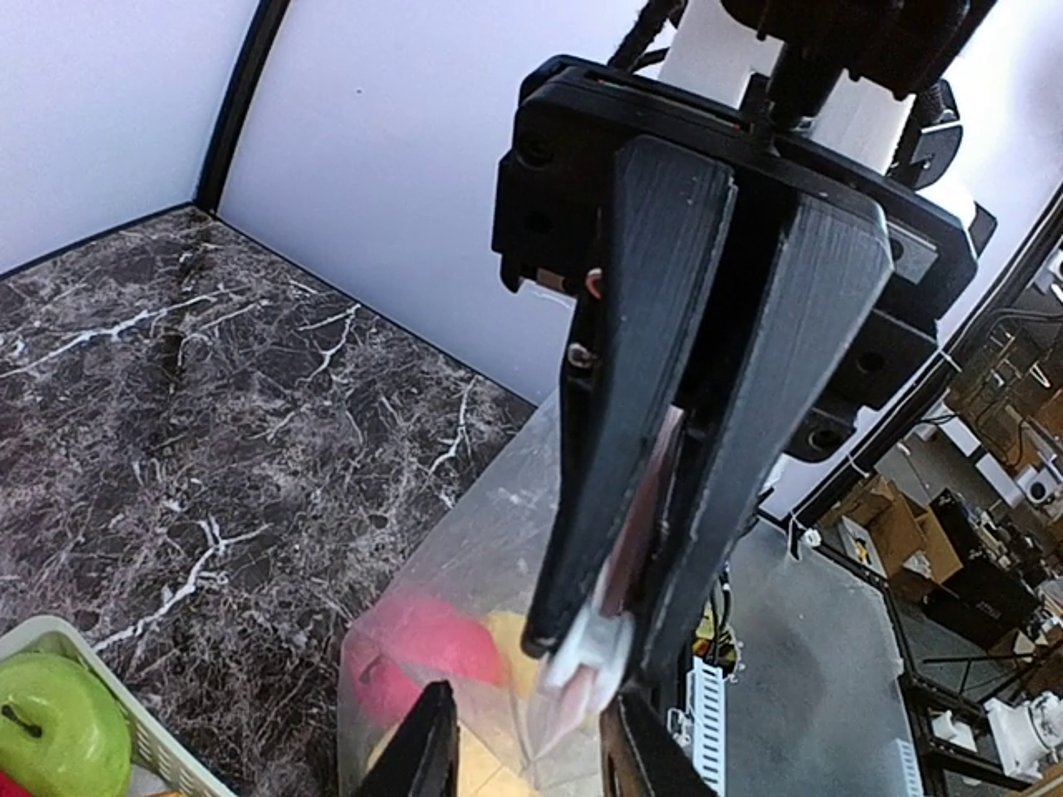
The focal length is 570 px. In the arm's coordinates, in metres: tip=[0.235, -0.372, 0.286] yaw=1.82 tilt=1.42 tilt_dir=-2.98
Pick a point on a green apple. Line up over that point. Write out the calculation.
Green apple: at (68, 704)
Going straight down, the gripper lands at: (530, 702)
Gap right in the picture ≈ -0.123 m
Gap up in the picture ≈ 0.017 m
Picture right, in the arm's axes = (cos(yaw), sin(yaw)) = (cos(1.82), sin(1.82)) = (-0.247, 0.969)
Picture up, in the arm's axes = (-sin(yaw), cos(yaw)) = (-0.969, -0.247)
Move = gap right * picture right + gap up * picture up = -0.123 * (-0.247, 0.969) + 0.017 * (-0.969, -0.247) = (0.014, -0.123) m
Goal = tip + move = (0.235, -0.372) + (0.014, -0.123) = (0.249, -0.495) m
Distance to move = sqrt(0.014^2 + (-0.123)^2) = 0.124 m
Lined up already (within 0.02 m)? 0.124 >= 0.02, so no
